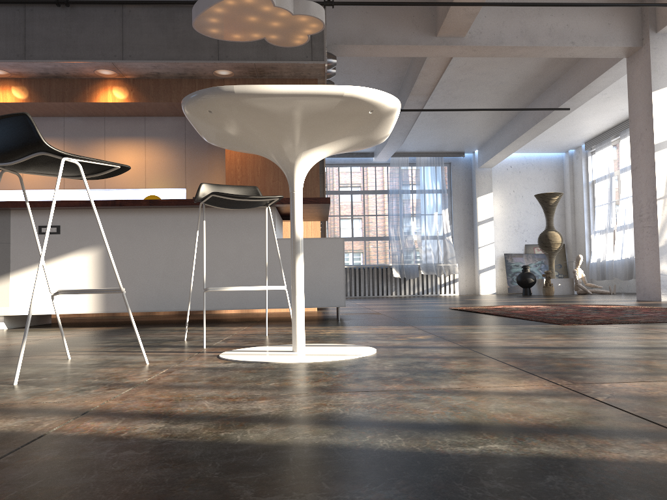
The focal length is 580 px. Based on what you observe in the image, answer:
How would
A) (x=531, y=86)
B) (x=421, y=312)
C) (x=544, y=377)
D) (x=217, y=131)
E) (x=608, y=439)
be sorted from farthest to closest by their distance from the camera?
1. (x=531, y=86)
2. (x=421, y=312)
3. (x=217, y=131)
4. (x=544, y=377)
5. (x=608, y=439)

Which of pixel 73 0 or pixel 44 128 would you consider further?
pixel 44 128

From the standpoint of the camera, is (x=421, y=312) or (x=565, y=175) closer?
(x=421, y=312)

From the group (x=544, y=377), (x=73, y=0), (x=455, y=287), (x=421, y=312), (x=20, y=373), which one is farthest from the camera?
(x=455, y=287)

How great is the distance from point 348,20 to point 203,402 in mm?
6955

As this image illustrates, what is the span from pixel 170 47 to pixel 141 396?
5609 millimetres

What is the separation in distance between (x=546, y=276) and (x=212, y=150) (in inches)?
312

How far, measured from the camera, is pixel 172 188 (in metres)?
7.13

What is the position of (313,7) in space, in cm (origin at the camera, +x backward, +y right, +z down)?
(-507, -39, -225)

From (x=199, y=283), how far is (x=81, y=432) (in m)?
3.49

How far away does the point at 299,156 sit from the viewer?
2.26 metres

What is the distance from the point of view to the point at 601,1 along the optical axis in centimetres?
762

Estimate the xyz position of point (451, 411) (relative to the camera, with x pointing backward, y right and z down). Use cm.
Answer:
(-117, 19, 30)

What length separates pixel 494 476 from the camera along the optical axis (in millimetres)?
768

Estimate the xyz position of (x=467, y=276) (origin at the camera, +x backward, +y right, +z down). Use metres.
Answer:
(-16.21, 3.07, 0.39)

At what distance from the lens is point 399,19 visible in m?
7.42

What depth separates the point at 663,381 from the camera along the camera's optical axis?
146 cm

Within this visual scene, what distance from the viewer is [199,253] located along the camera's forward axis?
4489 millimetres

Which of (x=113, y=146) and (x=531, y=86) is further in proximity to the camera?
(x=531, y=86)

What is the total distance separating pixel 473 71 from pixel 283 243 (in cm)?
686

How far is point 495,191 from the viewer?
16374 mm

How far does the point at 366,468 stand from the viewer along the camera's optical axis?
81cm

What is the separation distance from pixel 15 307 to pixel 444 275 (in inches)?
492
